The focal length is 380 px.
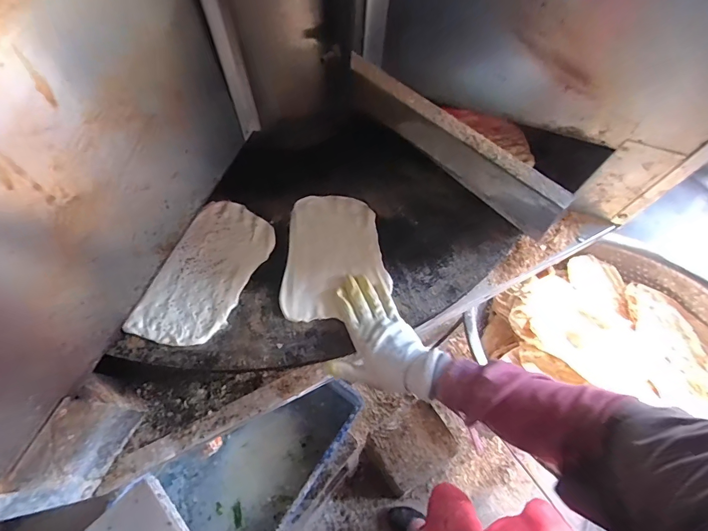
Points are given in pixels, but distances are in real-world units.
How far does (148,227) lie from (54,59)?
0.175 m

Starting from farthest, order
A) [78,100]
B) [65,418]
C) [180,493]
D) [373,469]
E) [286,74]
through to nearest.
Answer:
1. [373,469]
2. [180,493]
3. [286,74]
4. [65,418]
5. [78,100]

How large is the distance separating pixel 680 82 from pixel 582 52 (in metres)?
0.162

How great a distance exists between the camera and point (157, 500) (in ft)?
1.843

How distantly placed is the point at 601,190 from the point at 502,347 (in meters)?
0.410

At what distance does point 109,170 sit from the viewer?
0.334 m

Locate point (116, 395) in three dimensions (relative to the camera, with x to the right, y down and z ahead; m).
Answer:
(-0.307, 0.168, 0.485)

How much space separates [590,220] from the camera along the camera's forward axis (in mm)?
716

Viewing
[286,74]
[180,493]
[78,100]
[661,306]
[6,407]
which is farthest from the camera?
[661,306]

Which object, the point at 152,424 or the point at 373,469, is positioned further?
the point at 373,469

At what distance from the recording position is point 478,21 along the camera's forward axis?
1.698ft

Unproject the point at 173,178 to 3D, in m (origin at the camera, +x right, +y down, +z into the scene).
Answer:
(-0.202, -0.098, 0.421)

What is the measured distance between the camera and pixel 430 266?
1.957 feet

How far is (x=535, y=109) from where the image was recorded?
557 mm

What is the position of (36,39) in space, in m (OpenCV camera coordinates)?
(-0.212, -0.151, 0.251)

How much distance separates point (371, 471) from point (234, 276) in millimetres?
998

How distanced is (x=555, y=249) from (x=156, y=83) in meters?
0.666

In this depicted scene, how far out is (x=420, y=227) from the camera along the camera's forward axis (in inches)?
24.55

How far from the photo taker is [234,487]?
805mm

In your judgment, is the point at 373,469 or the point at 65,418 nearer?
the point at 65,418

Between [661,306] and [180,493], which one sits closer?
[180,493]

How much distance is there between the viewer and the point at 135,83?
0.336 metres

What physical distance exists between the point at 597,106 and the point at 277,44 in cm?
47.7
